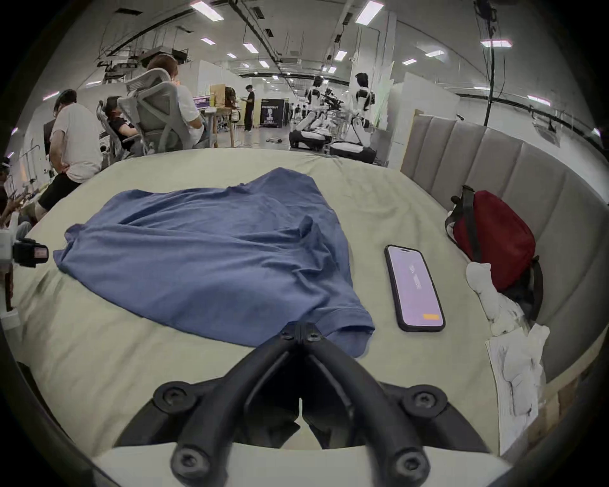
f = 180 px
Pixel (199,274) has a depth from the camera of 202 millimetres.
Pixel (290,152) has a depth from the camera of 808 millimetres.
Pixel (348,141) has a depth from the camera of 2766 millimetres.
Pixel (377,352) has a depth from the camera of 165 millimetres.
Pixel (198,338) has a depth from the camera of 151 millimetres.
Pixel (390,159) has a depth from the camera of 2478 millimetres.
